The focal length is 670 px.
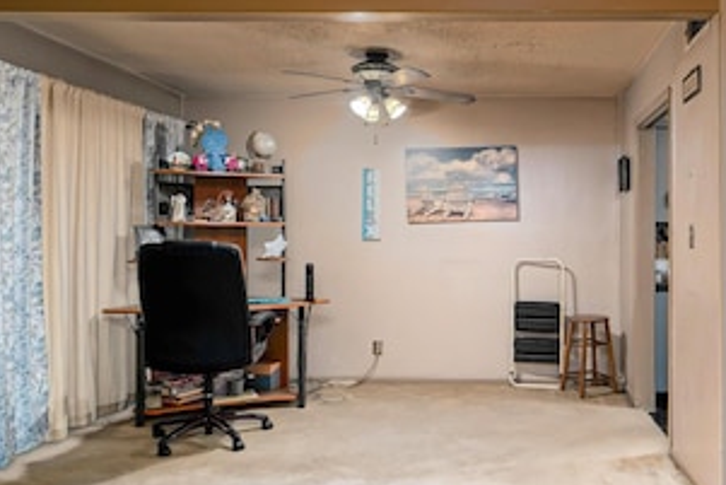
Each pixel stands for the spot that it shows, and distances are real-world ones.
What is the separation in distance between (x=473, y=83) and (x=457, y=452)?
2.80 m

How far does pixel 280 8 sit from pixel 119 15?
2.27ft

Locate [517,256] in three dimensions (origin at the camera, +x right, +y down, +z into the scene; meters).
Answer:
(1.32, 0.13, 5.52)

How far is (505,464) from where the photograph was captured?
11.0ft

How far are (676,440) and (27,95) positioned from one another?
3.92 metres

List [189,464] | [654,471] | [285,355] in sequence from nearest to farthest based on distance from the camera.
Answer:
[654,471], [189,464], [285,355]

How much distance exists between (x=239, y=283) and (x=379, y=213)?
2125mm

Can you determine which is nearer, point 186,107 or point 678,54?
point 678,54

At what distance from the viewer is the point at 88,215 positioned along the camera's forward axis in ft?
15.6

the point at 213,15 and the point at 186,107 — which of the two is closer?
the point at 213,15

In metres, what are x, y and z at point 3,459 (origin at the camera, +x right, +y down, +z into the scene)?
(-1.73, 1.11, 3.77)

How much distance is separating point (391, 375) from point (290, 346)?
87 cm

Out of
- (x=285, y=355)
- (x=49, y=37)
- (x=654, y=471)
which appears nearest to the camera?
(x=654, y=471)

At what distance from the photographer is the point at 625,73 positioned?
4569 millimetres

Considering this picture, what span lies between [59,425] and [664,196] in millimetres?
4206

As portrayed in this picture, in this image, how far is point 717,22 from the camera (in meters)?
2.52

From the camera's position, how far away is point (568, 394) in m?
4.92

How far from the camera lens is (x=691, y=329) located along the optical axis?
9.59 ft

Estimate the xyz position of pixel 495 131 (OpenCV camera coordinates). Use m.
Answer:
(1.14, -0.92, 5.59)

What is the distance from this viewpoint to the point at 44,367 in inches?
164

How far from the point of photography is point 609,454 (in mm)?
3382

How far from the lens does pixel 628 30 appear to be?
3.59 meters

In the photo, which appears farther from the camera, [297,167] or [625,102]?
[297,167]
